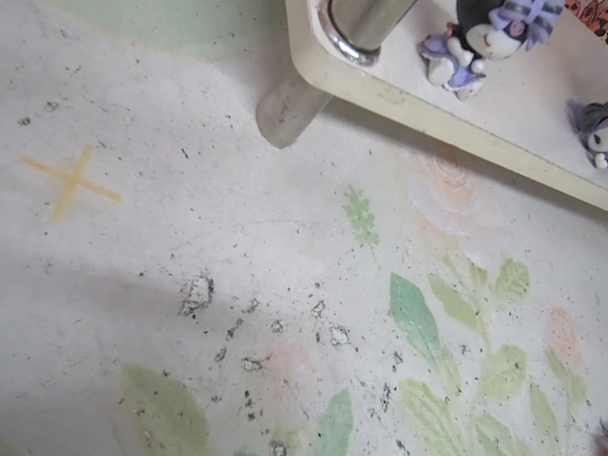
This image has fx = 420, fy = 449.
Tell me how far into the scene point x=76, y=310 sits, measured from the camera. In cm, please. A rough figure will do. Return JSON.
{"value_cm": 14}
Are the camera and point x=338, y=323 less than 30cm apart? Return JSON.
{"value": true}
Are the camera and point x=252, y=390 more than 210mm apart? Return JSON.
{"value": false}
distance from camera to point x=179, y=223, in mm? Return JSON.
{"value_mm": 176}
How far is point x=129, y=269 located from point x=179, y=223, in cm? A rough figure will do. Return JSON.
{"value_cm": 3}
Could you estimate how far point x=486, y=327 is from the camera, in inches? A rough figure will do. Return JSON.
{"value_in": 10}
